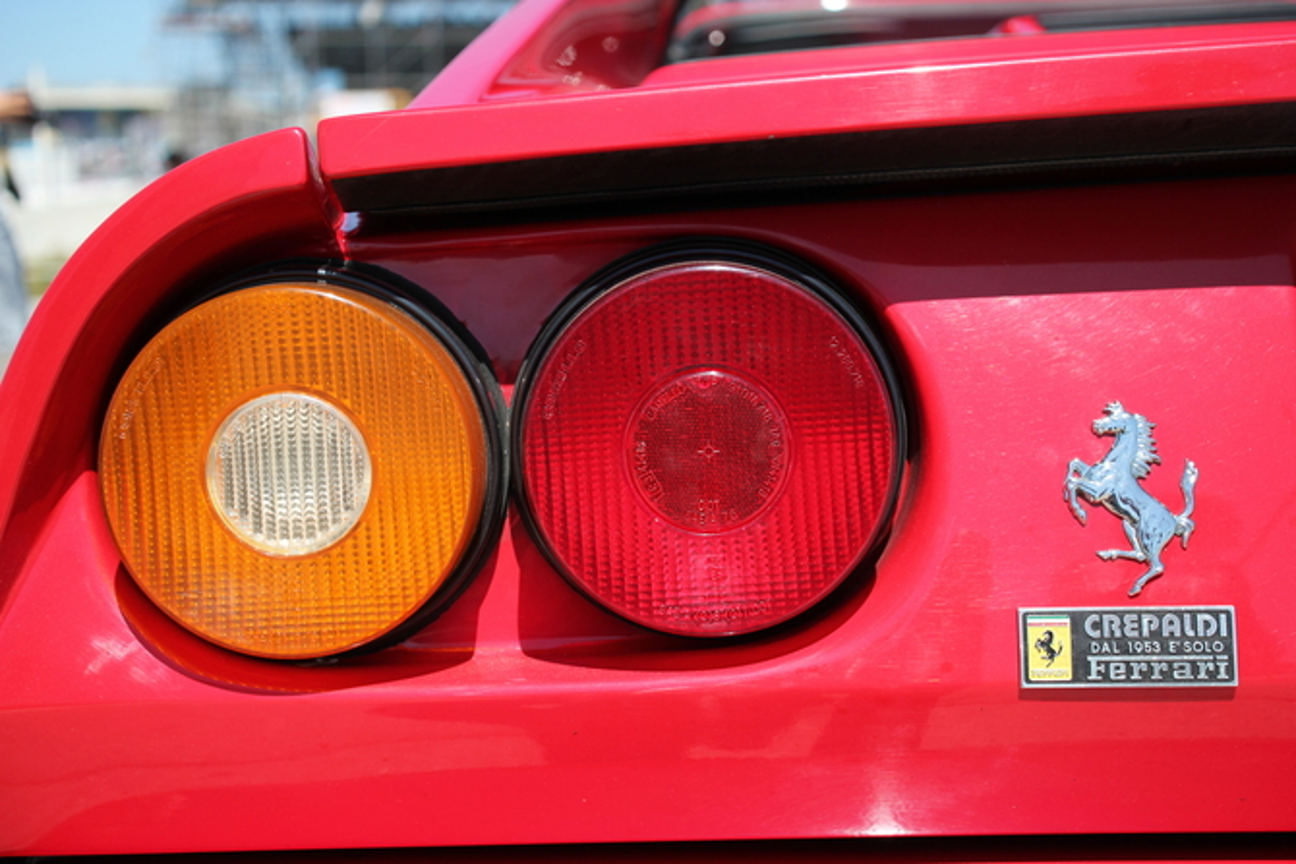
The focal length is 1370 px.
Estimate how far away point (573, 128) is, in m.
0.499
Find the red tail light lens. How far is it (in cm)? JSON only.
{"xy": [708, 443], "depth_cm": 52.0}
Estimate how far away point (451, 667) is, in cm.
54.5
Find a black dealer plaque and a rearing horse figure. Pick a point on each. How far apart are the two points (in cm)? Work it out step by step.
Black dealer plaque: pixel (1128, 646), depth: about 51.6 cm
Rearing horse figure: pixel (1130, 493), depth: about 51.4 cm
Gap in the image plane: about 5.8 cm
Depth gap = 51.6 - 51.4 = 0.2 cm
Straight-line distance = sqrt(gap in the image plane^2 + depth gap^2) = sqrt(5.8^2 + 0.2^2) = 5.8 cm
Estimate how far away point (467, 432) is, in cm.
52.2
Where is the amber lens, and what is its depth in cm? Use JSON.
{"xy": [294, 470], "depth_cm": 51.6}
